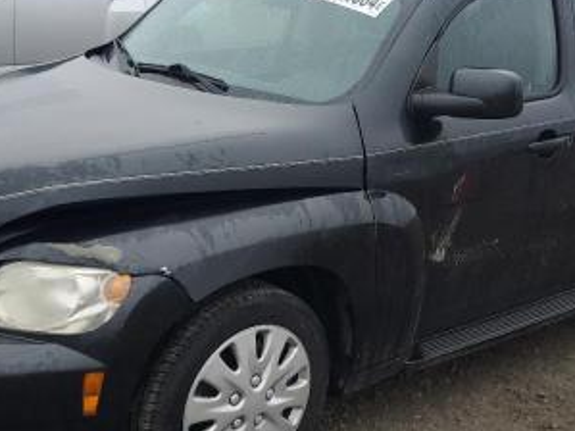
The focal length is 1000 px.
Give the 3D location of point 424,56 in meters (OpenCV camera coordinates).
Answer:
(0.47, -0.54, 3.45)

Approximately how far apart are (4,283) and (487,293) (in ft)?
6.27

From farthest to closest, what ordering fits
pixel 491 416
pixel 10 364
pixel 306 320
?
pixel 491 416
pixel 306 320
pixel 10 364

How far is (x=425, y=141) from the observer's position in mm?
3412

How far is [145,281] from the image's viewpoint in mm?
2709

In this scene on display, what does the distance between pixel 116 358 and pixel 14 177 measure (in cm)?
57

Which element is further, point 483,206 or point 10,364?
point 483,206

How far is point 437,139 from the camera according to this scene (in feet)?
11.3

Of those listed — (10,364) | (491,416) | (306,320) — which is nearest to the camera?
(10,364)

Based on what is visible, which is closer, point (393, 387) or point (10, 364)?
point (10, 364)

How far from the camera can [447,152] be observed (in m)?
3.46

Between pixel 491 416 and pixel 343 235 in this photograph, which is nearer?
pixel 343 235

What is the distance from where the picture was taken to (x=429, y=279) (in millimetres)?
3549

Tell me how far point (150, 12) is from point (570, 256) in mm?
2068

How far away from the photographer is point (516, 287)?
396cm

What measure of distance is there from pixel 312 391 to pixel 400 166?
0.80 m

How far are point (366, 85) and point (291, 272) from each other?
0.68 m

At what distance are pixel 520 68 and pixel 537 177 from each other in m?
0.42

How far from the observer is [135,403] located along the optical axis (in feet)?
9.42

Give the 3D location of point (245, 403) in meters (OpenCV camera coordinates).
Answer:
(-0.13, 0.57, 3.04)

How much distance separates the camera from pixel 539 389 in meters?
4.18

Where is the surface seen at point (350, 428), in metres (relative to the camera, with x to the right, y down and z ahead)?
(0.24, 0.80, 3.74)

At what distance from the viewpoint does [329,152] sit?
3.19m
